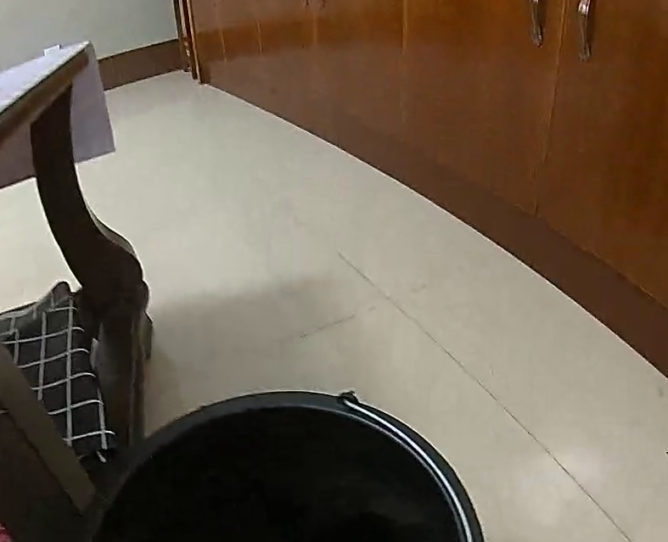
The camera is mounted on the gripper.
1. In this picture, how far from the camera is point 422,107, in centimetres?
101.1 centimetres.
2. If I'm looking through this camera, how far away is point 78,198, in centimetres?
I'd say 60.4 centimetres.
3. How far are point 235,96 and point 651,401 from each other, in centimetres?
Roughly 179.8 centimetres.
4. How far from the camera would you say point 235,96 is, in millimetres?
Close to 1966 millimetres.
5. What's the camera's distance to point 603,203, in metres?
It's about 0.696 metres away.
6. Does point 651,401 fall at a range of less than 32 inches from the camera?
yes
